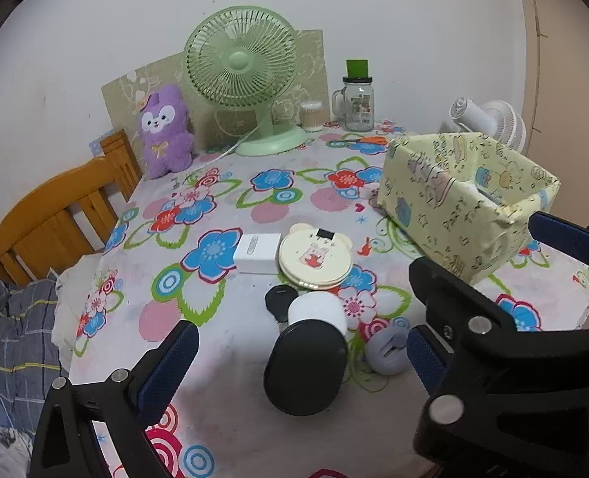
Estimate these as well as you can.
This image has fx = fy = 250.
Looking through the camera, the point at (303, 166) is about 17.5 inches away.
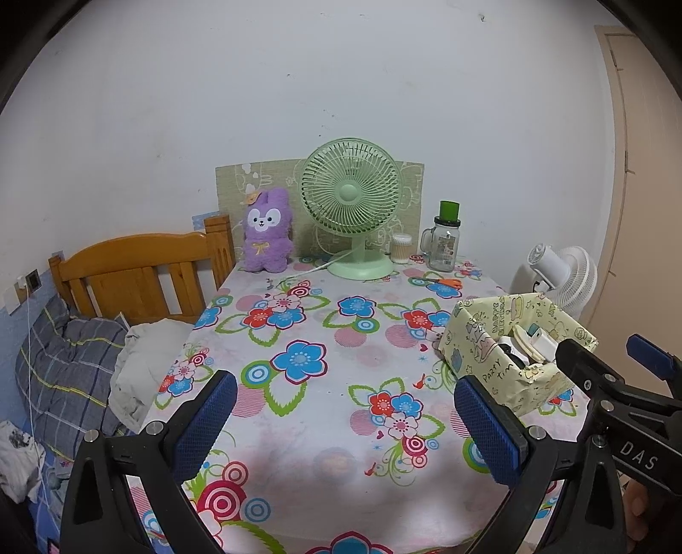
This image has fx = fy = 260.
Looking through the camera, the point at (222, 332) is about 17.1 inches away.
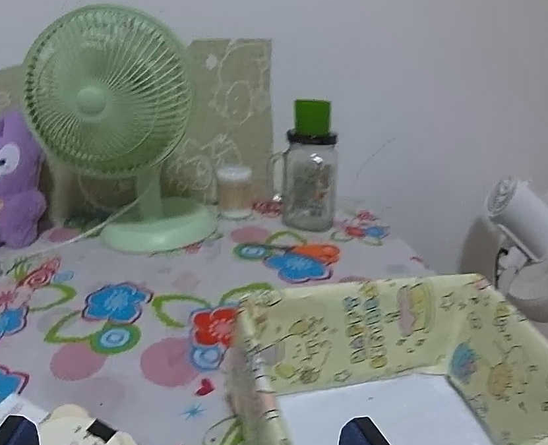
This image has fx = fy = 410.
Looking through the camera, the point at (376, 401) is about 11.0 inches away.
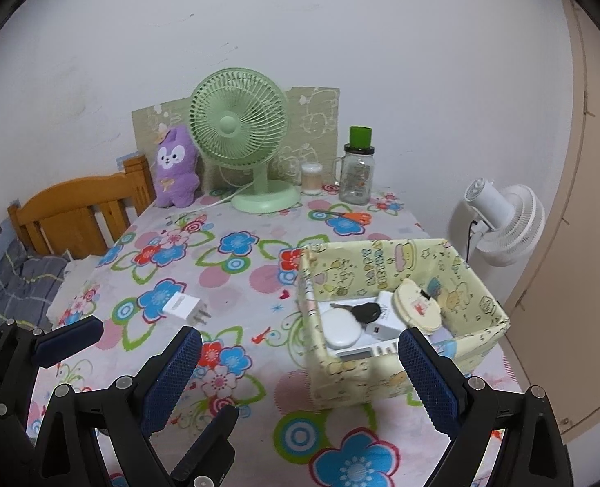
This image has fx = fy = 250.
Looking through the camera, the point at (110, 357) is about 9.6 inches away.
